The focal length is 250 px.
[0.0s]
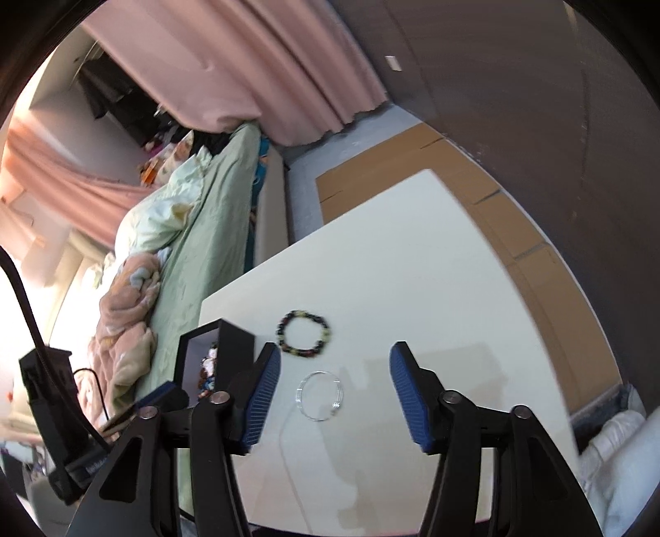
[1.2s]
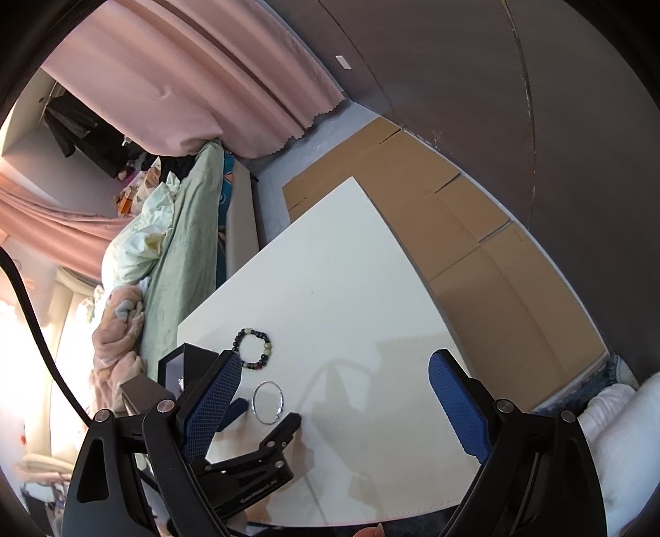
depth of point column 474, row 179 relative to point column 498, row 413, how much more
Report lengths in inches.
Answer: 23.7
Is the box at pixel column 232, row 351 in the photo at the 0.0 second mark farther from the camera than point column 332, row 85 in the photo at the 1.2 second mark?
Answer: No.
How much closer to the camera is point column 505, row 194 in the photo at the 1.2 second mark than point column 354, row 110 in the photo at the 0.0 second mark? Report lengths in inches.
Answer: 29.8
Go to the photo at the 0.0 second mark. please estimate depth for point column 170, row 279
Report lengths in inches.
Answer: 23.4
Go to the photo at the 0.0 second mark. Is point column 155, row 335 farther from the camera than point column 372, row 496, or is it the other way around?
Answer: point column 155, row 335
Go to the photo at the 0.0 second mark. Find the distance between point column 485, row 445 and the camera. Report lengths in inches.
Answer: 2.4
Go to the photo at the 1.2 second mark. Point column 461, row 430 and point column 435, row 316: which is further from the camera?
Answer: point column 435, row 316
